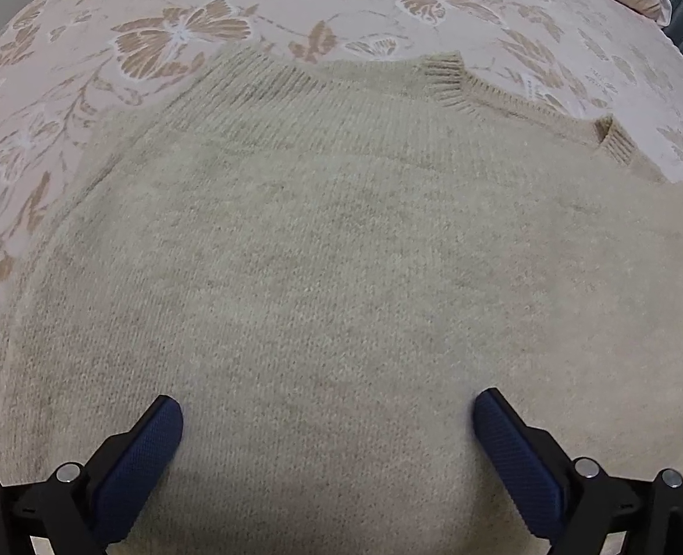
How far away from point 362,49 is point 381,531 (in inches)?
11.31

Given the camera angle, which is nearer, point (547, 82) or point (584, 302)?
point (584, 302)

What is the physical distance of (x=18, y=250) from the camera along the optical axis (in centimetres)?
13.6

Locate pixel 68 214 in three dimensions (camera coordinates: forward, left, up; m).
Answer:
(0.109, 0.106, 0.026)

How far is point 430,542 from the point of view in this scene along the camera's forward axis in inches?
3.42

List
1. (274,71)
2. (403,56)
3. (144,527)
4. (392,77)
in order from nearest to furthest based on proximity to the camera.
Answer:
(144,527) < (274,71) < (392,77) < (403,56)

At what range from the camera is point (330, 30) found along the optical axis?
9.42 inches

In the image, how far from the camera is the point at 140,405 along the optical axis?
0.095 meters

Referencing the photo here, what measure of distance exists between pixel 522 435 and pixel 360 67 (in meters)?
0.214

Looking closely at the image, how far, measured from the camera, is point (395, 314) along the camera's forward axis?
0.380 feet

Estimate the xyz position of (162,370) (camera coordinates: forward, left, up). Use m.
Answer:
(0.101, 0.057, -0.029)

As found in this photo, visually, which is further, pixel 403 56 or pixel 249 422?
pixel 403 56

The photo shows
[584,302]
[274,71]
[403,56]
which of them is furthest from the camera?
[403,56]

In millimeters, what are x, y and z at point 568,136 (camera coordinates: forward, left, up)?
(208, -166, 104)

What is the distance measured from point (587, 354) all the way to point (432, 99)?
167 mm

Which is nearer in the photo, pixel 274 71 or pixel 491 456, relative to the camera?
pixel 491 456

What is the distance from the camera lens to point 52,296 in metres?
0.095

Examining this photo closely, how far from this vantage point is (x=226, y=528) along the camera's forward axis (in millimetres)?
83

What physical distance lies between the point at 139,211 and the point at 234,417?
0.085 meters

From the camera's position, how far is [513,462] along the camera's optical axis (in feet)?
0.256

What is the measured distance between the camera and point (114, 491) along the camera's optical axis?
58 millimetres

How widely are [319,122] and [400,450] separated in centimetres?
14.0

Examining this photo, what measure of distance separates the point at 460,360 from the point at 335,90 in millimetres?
151
